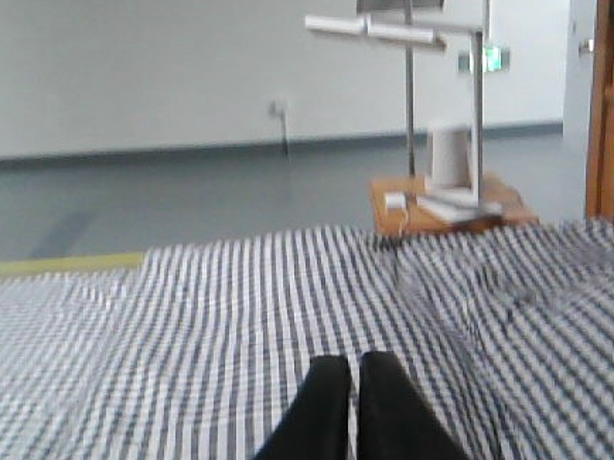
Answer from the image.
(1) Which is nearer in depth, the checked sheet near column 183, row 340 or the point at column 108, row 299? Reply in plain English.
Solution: The checked sheet near column 183, row 340.
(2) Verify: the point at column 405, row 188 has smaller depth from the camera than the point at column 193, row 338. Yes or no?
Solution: No.
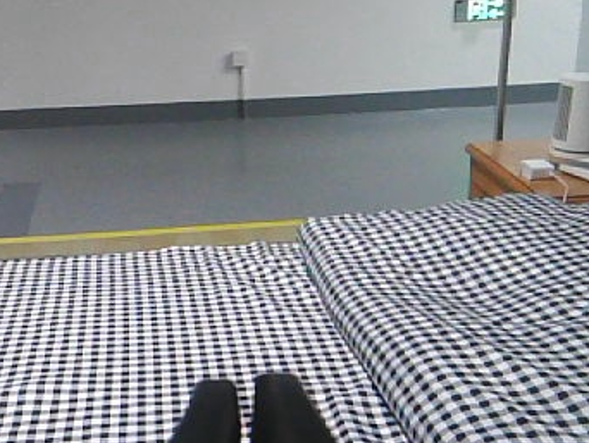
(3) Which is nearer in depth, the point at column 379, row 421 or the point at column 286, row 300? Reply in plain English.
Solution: The point at column 379, row 421.
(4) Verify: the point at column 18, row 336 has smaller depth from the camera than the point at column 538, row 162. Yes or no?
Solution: Yes.
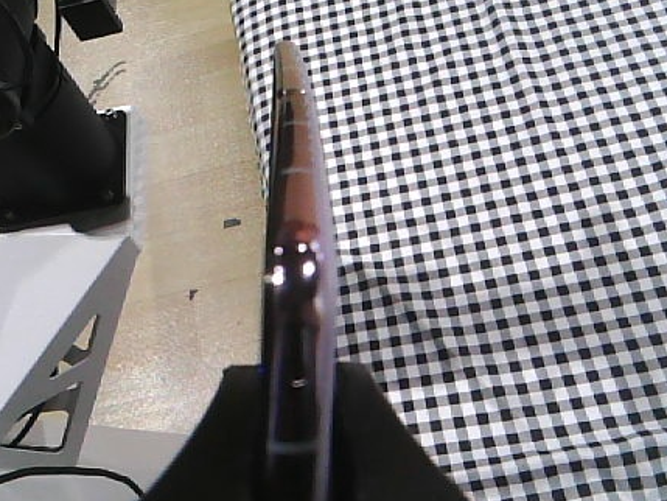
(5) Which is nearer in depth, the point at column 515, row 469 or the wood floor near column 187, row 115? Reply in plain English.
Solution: The point at column 515, row 469.
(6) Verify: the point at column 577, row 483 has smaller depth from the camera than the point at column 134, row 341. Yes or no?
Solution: Yes.
